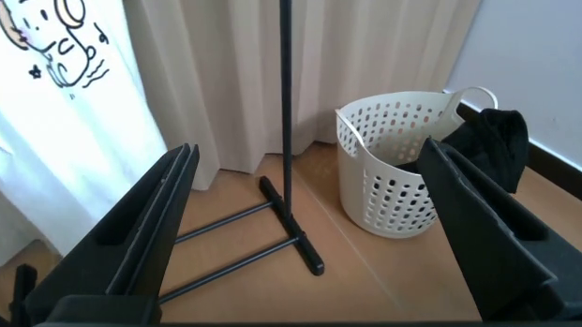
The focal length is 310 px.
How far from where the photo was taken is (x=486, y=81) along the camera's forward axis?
124.4 cm

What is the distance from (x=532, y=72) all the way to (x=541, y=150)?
287mm

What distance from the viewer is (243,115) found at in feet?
3.103

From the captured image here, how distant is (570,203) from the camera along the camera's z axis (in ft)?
3.481

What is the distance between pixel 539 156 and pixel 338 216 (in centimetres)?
80.3

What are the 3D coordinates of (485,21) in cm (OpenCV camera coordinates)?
(74.4, -54.4, 117.4)

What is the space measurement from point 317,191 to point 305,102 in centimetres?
32.2

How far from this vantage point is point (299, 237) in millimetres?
933

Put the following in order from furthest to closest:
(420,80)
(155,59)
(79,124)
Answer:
(420,80)
(155,59)
(79,124)

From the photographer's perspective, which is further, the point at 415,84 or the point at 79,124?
the point at 415,84

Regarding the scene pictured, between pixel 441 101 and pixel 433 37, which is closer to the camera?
pixel 441 101

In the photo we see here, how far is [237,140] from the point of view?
102.2 cm

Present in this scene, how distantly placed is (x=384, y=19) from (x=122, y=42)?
0.808 m

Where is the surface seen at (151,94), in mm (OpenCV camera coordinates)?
(-345, -171, 749)

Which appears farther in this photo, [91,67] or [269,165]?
[269,165]

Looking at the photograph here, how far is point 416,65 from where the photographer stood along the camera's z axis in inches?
48.73

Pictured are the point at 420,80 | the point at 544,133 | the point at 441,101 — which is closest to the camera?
the point at 441,101

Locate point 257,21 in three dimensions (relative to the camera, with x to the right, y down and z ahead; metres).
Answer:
(-0.090, -0.377, 0.810)

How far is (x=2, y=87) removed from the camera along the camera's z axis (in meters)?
0.342

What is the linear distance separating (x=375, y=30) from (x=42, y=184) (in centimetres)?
98.5

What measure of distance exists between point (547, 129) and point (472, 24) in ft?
1.602

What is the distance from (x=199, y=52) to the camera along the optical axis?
0.805 m

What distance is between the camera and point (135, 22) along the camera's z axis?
24.34 inches
